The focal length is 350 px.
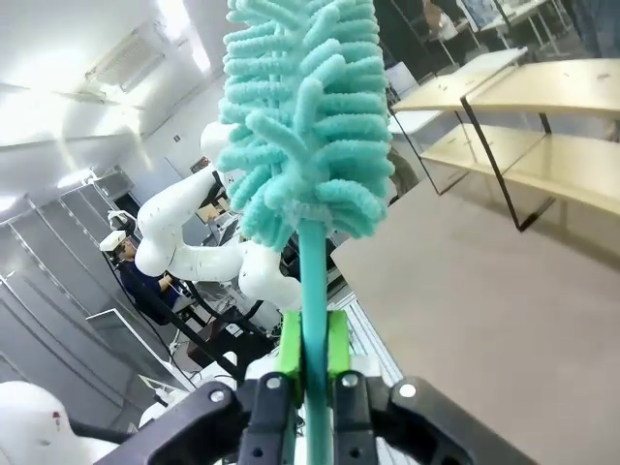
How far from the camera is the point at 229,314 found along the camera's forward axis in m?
2.530

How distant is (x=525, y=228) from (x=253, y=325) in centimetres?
222.9

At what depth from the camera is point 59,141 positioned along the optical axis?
2.978m

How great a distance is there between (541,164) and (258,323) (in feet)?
8.136

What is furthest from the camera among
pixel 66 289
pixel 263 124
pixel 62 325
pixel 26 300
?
pixel 66 289

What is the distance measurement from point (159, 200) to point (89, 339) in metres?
3.399

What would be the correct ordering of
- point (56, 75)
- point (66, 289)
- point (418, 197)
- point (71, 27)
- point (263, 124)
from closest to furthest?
point (263, 124) < point (418, 197) < point (71, 27) < point (56, 75) < point (66, 289)

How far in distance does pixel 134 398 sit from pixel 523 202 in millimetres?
4206

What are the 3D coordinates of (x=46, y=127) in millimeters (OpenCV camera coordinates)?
(-2518, -1064, 2536)

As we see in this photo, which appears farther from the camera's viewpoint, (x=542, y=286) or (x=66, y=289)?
(x=66, y=289)

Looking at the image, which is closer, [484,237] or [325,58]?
[325,58]

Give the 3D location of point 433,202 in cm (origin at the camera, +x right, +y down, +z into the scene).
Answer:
(41.3, -11.9, 111.1)

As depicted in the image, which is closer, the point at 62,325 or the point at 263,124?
the point at 263,124

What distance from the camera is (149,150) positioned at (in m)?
5.426

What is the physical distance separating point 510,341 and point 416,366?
200 millimetres

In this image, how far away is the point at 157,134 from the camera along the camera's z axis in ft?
17.733

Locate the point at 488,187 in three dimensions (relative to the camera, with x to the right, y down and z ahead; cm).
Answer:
(54.6, -15.6, 96.2)

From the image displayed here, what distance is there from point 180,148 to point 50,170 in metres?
2.519

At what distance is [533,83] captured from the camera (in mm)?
494

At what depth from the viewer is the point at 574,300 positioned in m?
0.503

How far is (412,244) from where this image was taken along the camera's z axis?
1.007 m

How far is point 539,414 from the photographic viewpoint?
0.408 metres

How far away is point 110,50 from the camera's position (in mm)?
2357
